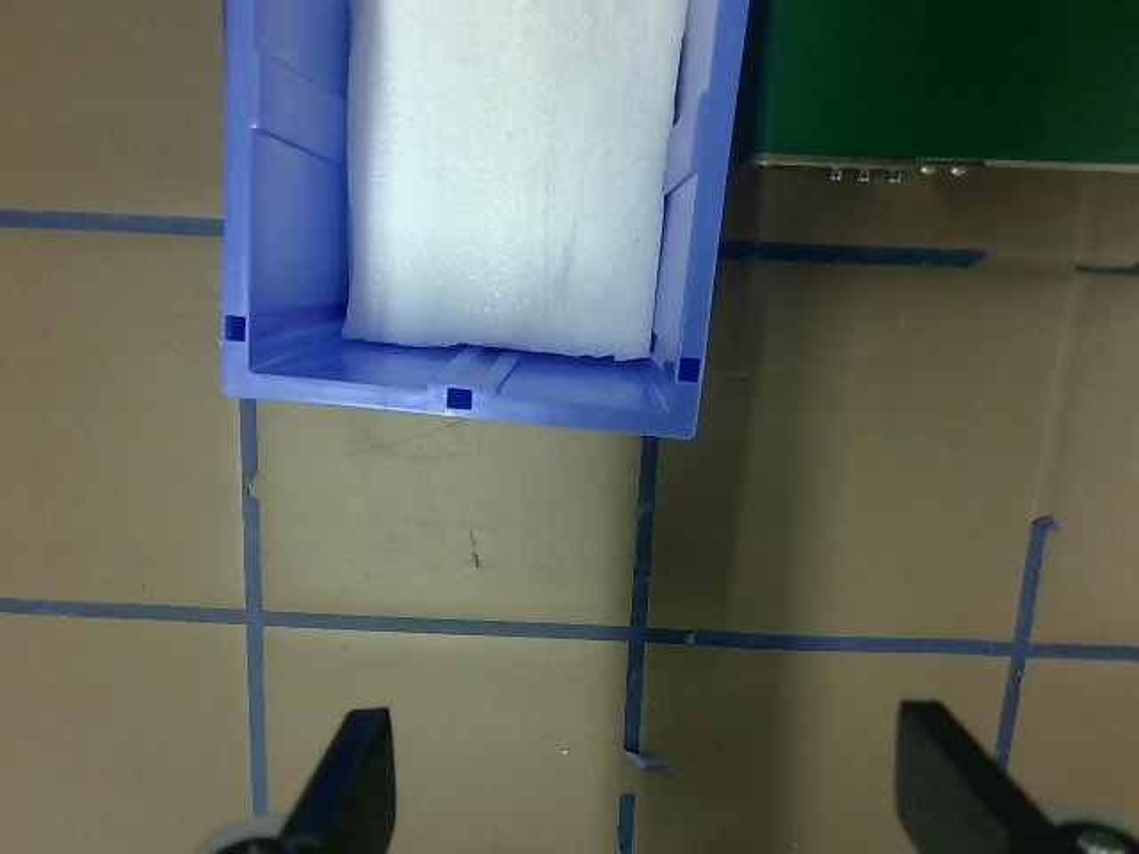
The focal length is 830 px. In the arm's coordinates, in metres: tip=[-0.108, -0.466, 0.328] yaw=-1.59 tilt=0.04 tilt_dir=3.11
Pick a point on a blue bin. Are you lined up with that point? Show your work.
Blue bin: at (287, 351)
Where the gripper would land: (599, 438)
Offset right in the image ≈ -0.146 m
Offset up in the image ≈ 0.062 m
Image right, in the arm's axes = (cos(yaw), sin(yaw)) = (cos(-1.59), sin(-1.59)) = (-0.019, -1.000)
Image up, in the arm's axes = (-sin(yaw), cos(yaw)) = (1.000, -0.019)
Move = offset right * image right + offset up * image up = -0.146 * (-0.019, -1.000) + 0.062 * (1.000, -0.019) = (0.065, 0.145) m
Goal = tip + move = (-0.108, -0.466) + (0.065, 0.145) = (-0.043, -0.321) m
Distance to move = sqrt(0.065^2 + 0.145^2) = 0.159 m
Lined up (within 0.02 m)? 0.159 >= 0.02, so no
